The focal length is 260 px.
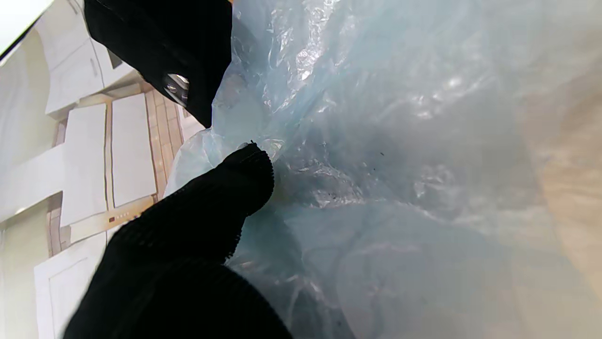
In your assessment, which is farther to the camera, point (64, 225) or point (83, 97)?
point (83, 97)

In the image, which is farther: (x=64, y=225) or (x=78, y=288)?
(x=64, y=225)

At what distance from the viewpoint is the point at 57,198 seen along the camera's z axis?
2.108 feet

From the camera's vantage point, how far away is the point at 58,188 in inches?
25.78

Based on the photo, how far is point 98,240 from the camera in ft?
1.86

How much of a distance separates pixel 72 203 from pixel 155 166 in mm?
229

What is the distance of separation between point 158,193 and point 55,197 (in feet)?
1.00

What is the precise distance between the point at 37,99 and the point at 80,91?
171 mm

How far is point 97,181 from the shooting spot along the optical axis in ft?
2.09

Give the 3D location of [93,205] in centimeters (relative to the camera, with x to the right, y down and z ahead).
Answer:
(-47.9, 6.6, 60.8)

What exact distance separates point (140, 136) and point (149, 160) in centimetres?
9.1

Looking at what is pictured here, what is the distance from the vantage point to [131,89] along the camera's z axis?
2.527 feet

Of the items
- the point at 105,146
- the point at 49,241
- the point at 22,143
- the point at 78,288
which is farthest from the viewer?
the point at 22,143

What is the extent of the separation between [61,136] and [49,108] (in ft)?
0.52

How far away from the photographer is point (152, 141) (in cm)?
65.9

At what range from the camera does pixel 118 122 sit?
718 millimetres

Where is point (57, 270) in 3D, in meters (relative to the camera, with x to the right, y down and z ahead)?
(-0.532, 0.207, 0.567)

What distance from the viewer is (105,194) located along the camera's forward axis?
2.016 ft

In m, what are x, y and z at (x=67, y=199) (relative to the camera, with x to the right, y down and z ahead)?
(-0.565, 0.052, 0.633)

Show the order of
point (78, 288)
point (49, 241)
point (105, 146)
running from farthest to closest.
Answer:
point (105, 146) > point (49, 241) > point (78, 288)

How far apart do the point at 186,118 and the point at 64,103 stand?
467 millimetres

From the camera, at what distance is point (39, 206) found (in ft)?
2.12

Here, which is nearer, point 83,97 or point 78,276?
point 78,276
